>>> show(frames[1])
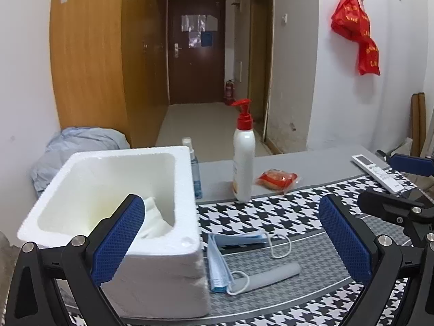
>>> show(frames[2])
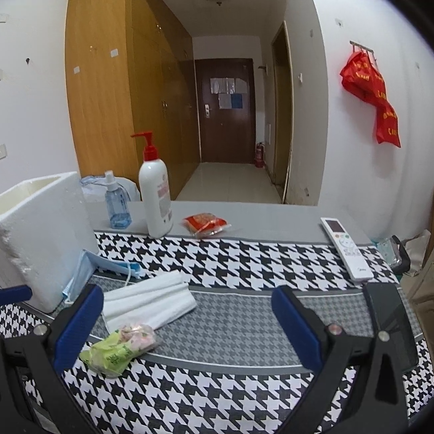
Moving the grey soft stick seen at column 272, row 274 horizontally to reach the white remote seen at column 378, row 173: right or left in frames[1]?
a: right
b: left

a

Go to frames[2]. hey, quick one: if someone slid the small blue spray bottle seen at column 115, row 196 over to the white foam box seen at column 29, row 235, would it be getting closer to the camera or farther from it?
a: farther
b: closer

b

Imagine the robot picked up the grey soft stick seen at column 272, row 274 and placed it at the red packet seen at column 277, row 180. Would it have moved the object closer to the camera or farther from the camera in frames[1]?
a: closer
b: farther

b

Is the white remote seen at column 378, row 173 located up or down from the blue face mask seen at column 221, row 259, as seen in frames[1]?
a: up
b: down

a

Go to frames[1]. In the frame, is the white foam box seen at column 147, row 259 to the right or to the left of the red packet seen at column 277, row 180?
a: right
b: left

b

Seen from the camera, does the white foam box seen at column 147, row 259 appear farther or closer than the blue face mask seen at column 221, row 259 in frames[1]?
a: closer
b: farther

a

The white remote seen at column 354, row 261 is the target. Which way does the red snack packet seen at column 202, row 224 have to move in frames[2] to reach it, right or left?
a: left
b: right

b

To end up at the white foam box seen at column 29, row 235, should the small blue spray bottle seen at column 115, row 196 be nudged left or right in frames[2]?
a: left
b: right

a

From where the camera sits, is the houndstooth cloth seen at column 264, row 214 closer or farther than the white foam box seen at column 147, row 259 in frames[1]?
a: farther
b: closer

a

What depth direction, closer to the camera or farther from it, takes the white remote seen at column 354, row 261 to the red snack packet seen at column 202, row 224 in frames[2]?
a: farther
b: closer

a

